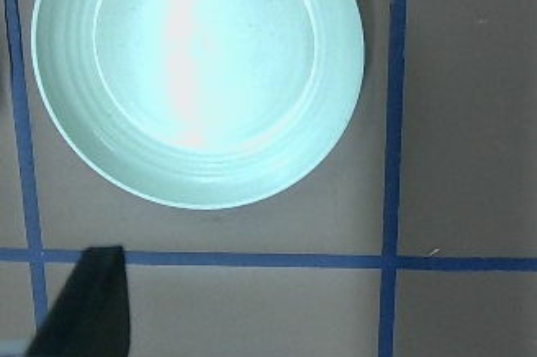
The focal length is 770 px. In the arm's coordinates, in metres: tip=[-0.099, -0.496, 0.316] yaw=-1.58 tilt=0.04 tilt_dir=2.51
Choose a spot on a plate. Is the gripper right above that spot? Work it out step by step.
Plate: at (198, 38)
Going straight down, the gripper lands at: (345, 15)
Offset right in the image ≈ -0.090 m
Offset up in the image ≈ -0.015 m
Image right, in the arm's axes = (cos(yaw), sin(yaw)) = (cos(-1.58), sin(-1.58)) = (-0.009, -1.000)
Image up, in the arm's axes = (-sin(yaw), cos(yaw)) = (1.000, -0.009)
Move = offset right * image right + offset up * image up = -0.090 * (-0.009, -1.000) + (-0.015) * (1.000, -0.009) = (-0.014, 0.090) m
New position = tip + move = (-0.099, -0.496) + (-0.014, 0.090) = (-0.113, -0.406) m
Distance to move = sqrt((-0.014)^2 + 0.090^2) = 0.091 m
Lined up (within 0.02 m)? 0.091 >= 0.02, so no
